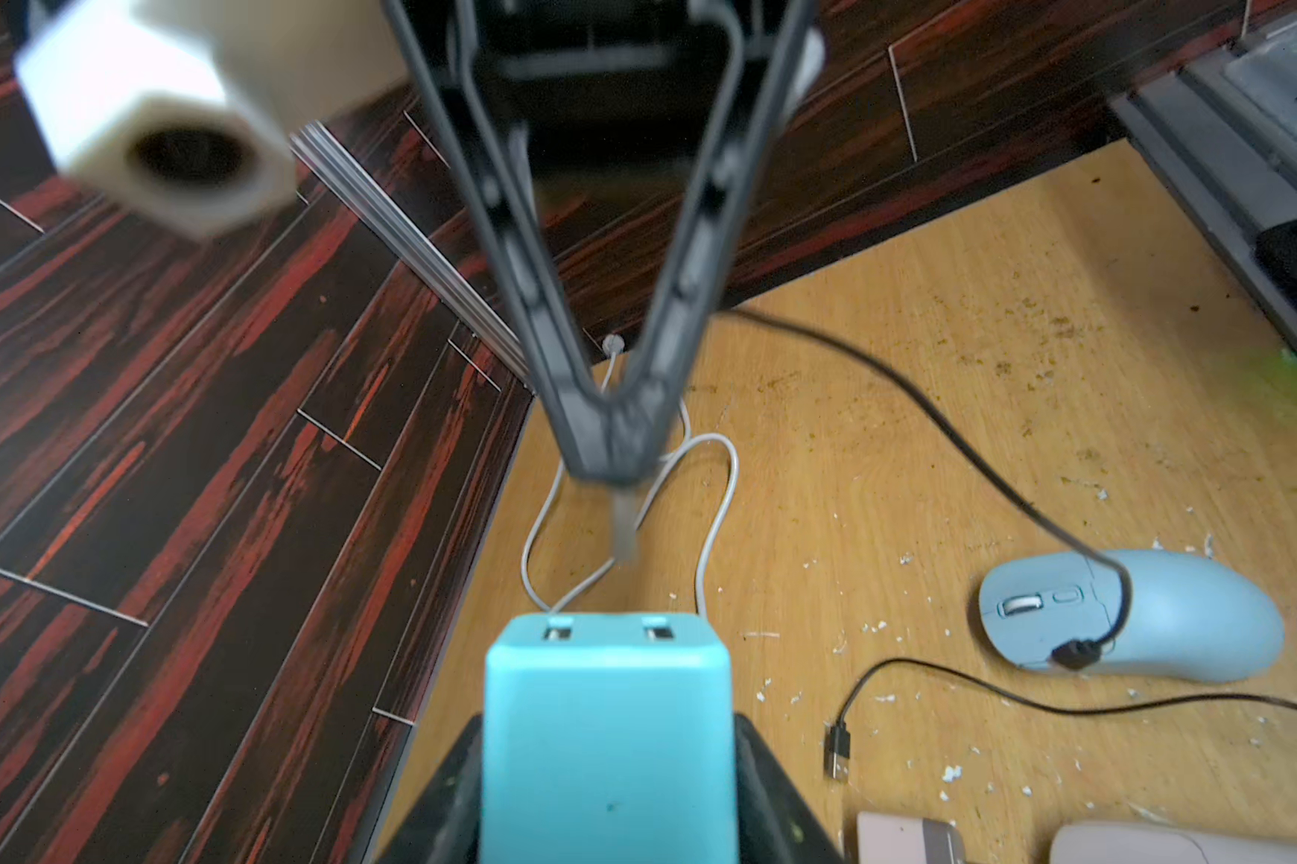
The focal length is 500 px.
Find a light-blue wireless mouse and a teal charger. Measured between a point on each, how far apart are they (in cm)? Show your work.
Light-blue wireless mouse: pixel (1170, 640), depth ≈ 22.9 cm
Teal charger: pixel (609, 728), depth ≈ 6.7 cm
Gap across the image ≈ 26.4 cm
Depth gap = 22.9 - 6.7 = 16.2 cm
Straight-line distance = sqrt(gap across the image^2 + depth gap^2) = sqrt(26.4^2 + 16.2^2) = 31.0 cm
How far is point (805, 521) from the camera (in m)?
0.401
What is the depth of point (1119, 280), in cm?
35.7
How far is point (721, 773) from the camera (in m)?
0.067
